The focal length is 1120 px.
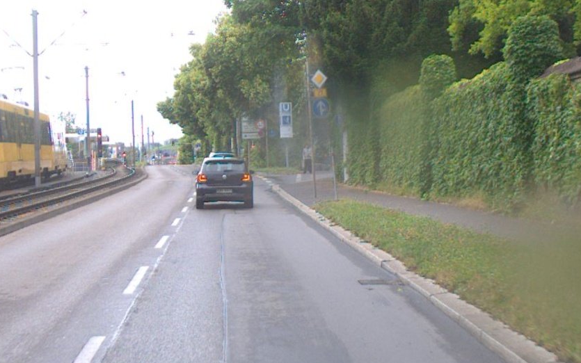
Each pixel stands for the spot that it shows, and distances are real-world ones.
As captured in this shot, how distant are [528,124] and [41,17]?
1234 inches

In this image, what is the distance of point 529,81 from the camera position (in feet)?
70.6

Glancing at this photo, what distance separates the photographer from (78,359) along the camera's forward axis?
872 cm

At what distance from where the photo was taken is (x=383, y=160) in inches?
1483

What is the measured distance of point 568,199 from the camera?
64.3ft

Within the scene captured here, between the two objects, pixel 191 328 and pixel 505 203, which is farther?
pixel 505 203

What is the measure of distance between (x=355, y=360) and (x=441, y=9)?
3127cm

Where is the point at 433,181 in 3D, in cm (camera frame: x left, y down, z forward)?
(-375, 0, 2962)

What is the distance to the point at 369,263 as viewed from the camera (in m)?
16.1

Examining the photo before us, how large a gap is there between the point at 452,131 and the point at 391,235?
421 inches

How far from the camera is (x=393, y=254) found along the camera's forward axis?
52.5ft

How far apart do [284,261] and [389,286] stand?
11.2 feet

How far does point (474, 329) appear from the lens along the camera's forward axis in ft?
32.3

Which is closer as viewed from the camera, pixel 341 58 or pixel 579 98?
pixel 579 98

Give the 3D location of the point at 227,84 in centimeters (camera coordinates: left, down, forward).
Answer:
(441, -648, 7864)

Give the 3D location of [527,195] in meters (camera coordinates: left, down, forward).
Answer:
(-4.48, 0.26, 21.47)

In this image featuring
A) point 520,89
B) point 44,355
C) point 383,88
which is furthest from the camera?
point 383,88

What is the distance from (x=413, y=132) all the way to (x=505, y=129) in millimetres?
9567

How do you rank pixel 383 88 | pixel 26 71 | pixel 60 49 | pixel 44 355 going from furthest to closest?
pixel 26 71
pixel 60 49
pixel 383 88
pixel 44 355

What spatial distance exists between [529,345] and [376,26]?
31.0 metres

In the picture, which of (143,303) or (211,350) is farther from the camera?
(143,303)

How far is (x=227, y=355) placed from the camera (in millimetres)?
8858

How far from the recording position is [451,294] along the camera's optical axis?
38.6ft
